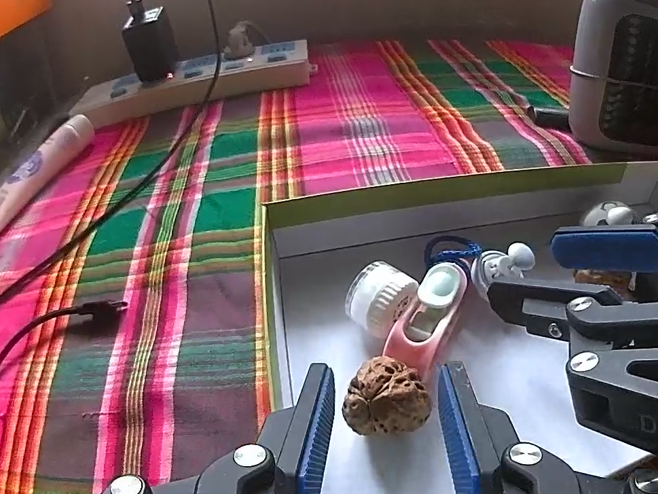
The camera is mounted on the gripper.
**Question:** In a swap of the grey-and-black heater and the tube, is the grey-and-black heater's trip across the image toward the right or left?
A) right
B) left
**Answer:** B

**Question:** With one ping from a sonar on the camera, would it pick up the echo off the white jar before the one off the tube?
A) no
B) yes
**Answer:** B

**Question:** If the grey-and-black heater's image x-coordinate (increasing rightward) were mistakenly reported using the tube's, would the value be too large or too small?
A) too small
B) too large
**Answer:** A

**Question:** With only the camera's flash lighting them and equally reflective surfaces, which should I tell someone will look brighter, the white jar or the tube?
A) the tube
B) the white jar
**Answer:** B

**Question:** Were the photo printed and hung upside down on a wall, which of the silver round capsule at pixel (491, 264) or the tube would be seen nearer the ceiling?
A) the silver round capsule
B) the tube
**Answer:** A

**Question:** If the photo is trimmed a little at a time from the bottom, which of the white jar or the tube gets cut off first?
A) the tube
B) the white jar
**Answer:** B

